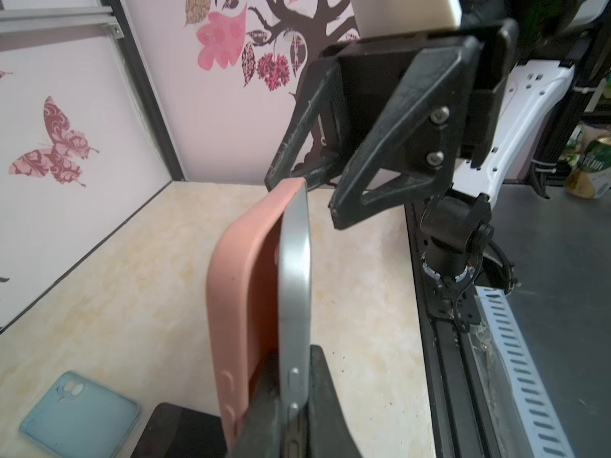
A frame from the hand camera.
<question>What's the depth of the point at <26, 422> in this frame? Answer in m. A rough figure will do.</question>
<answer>0.33 m</answer>
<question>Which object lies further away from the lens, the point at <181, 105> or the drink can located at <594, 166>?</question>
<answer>the point at <181, 105></answer>
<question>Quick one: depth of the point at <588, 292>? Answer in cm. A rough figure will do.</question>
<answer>43 cm</answer>
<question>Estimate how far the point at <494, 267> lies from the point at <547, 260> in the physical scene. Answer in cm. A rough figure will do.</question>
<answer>10 cm</answer>
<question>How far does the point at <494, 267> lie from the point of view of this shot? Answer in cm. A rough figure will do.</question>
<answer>47 cm</answer>
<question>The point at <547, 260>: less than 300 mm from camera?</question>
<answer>no</answer>
